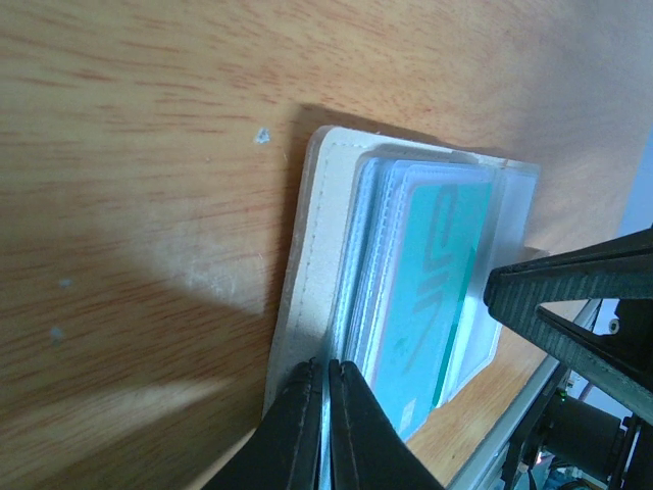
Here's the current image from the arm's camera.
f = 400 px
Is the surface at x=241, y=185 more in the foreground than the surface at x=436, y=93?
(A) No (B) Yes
B

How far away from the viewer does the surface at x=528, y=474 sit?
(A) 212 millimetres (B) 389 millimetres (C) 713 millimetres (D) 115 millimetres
B

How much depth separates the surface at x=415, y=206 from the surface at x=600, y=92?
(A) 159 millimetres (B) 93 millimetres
A

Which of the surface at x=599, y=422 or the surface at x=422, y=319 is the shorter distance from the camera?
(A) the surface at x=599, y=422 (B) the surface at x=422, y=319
B

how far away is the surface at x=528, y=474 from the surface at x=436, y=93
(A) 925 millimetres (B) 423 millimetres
B

